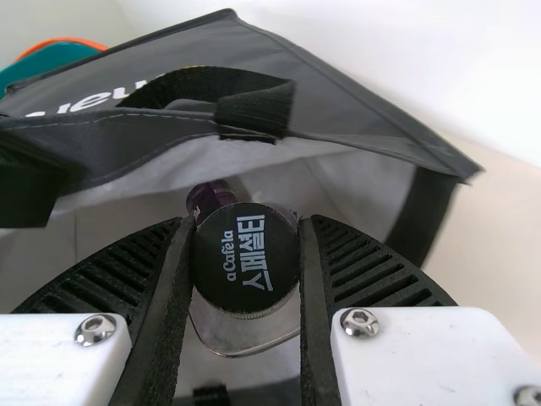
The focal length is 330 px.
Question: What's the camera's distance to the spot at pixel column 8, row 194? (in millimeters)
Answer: 109 mm.

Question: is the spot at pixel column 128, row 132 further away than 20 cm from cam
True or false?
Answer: False.

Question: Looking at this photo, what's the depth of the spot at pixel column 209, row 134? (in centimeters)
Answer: 13.7 cm.

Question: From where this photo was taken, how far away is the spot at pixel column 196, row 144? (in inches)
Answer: 5.6 in.

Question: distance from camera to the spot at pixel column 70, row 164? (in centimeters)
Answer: 12.4 cm.

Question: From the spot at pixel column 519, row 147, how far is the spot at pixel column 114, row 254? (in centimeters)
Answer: 41.7 cm.

